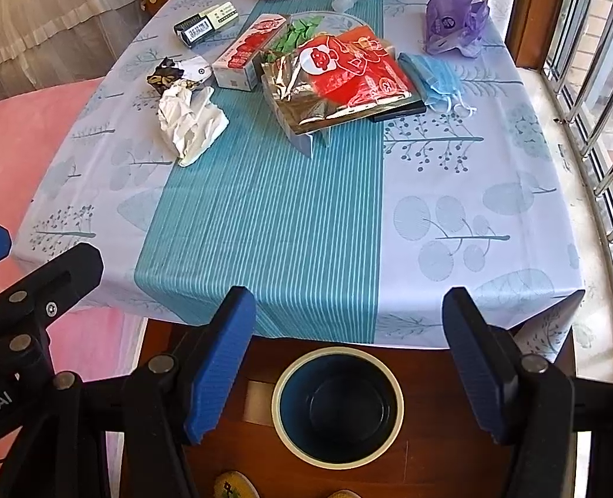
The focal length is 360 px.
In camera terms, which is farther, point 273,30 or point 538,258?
point 273,30

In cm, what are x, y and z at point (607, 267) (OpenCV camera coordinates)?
(60.1, 6.5, 54.6)

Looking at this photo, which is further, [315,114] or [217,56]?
[217,56]

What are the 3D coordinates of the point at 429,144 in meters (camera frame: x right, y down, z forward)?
(0.124, -0.104, 0.336)

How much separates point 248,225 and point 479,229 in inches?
8.15

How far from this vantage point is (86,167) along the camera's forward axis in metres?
0.408

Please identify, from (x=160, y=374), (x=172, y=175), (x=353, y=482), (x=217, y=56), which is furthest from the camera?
(x=353, y=482)

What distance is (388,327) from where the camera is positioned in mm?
310

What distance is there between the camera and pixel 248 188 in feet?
1.137

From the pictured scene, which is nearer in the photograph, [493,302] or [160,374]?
[160,374]

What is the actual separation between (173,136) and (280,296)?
0.190 metres

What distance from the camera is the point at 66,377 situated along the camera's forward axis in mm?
75

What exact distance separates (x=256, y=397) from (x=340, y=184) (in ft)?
2.441

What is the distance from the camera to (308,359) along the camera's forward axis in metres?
0.694

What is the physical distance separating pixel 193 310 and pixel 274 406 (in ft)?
1.190

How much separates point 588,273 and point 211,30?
812 mm

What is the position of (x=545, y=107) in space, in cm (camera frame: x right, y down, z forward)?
(63.7, -36.4, 75.5)

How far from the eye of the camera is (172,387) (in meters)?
0.080

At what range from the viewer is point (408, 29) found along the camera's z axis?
43.2 cm

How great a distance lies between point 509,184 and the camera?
0.301 metres

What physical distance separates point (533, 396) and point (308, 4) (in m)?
0.625

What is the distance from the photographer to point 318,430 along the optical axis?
0.801 meters

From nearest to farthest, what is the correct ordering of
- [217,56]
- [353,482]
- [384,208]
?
[384,208]
[217,56]
[353,482]
